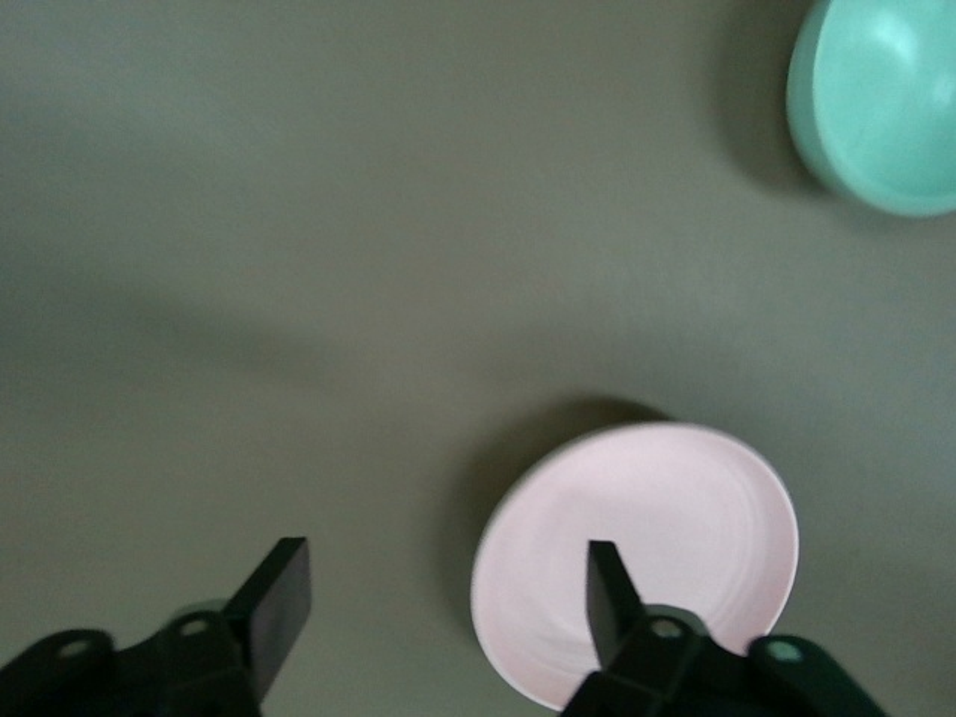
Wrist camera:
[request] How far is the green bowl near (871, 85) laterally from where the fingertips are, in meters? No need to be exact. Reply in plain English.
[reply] I need to move sideways to line up with the green bowl near (871, 85), and the move is 0.22 m right.
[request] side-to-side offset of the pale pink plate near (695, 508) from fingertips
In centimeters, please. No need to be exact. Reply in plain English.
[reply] The lateral move that lines the hand up with the pale pink plate near (695, 508) is 14 cm right.
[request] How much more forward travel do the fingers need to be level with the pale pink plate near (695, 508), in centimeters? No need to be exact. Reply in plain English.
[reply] Counting only the direction the gripper points, the pale pink plate near (695, 508) is ahead of the jaw tips by 18 cm.
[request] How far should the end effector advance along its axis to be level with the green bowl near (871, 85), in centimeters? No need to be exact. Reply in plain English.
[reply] Looking down the gripper's axis, the fingertips are behind the green bowl near (871, 85) by 16 cm.
